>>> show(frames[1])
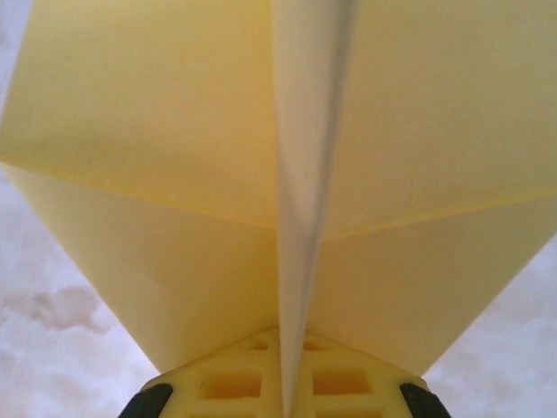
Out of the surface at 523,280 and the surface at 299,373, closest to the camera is the surface at 299,373.
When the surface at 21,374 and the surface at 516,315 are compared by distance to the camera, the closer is the surface at 516,315.
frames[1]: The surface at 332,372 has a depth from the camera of three inches.
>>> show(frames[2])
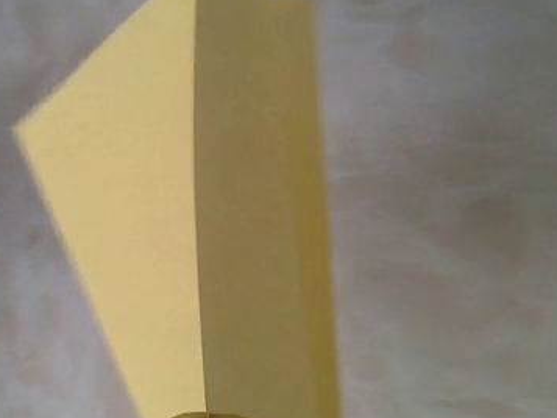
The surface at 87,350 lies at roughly twelve inches from the camera.
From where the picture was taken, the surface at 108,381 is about eleven inches away.
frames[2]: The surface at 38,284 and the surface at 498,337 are ten inches apart.
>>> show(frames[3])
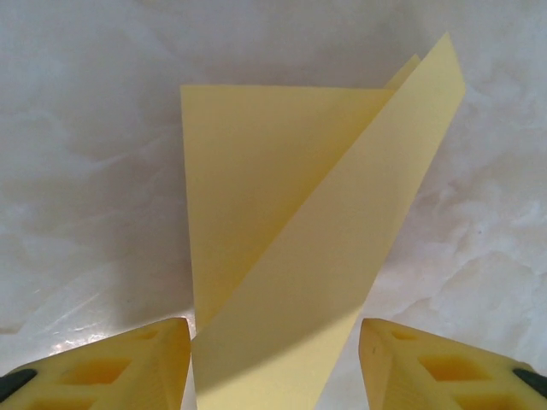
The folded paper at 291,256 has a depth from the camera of three inches.
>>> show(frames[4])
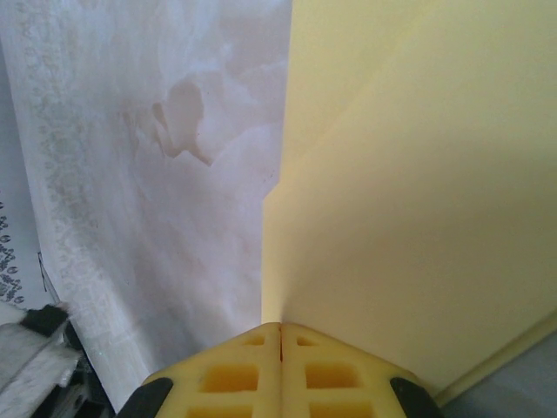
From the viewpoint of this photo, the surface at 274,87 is three inches away.
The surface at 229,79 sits four inches from the camera.
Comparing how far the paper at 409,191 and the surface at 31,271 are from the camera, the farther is the surface at 31,271.
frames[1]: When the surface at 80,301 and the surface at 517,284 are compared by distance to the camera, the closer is the surface at 517,284.
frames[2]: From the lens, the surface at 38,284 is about thirteen inches away.
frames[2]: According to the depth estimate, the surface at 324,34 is nine inches from the camera.
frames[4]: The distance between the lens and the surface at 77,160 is ten inches.
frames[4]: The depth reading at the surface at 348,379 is three inches.
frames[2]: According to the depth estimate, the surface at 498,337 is seven inches from the camera.
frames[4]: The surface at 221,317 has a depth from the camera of five inches.
